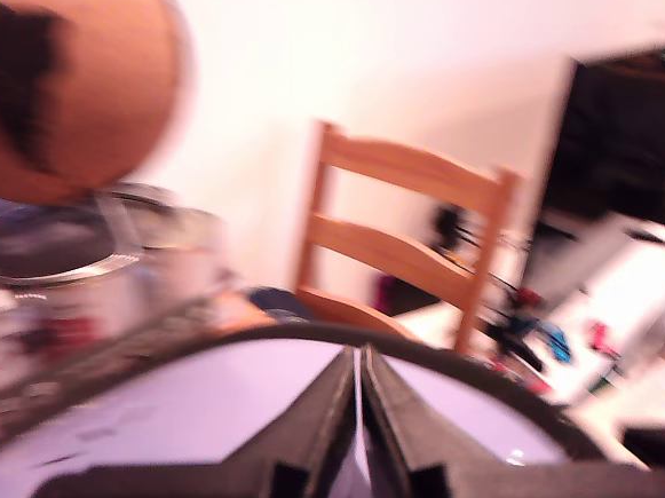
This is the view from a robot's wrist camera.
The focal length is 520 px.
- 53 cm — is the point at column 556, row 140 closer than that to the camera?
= No
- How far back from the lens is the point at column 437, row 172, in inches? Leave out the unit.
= 27
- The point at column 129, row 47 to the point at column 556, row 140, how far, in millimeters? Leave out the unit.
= 649
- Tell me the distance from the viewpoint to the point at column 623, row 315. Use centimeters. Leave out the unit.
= 121
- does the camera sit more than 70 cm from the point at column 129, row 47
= No
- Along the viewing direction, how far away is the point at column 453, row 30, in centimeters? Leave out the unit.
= 102
